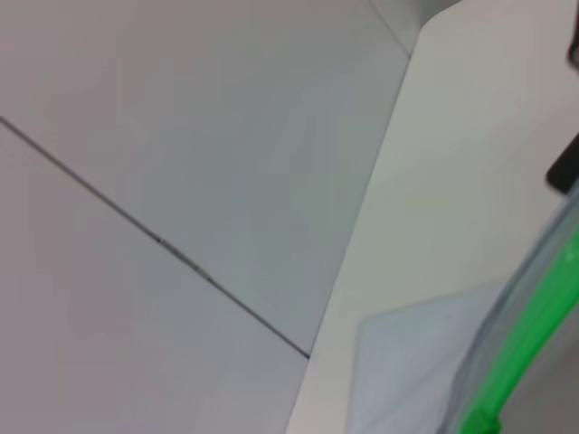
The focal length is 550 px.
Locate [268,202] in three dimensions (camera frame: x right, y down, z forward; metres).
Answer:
(-0.012, -0.013, 0.442)

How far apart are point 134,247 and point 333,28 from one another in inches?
12.44

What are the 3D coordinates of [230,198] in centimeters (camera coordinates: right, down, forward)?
(-4.0, -1.6, 41.5)

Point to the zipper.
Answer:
(525, 347)

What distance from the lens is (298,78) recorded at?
1.622 ft

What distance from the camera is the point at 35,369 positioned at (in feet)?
0.991

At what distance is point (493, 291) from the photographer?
360mm

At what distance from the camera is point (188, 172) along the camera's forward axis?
0.393 m

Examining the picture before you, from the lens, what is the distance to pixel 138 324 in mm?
347

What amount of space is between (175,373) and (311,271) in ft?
0.495

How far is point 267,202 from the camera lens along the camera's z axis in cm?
44.1

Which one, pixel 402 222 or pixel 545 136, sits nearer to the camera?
pixel 545 136

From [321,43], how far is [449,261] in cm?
24.9

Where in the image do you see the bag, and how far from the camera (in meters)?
(416, 363), 0.364 meters

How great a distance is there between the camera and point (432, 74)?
0.586m

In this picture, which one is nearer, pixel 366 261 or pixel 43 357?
pixel 43 357

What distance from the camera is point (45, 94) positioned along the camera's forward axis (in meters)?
0.330

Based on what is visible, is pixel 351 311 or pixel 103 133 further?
pixel 351 311

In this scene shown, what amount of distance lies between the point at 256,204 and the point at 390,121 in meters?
0.222
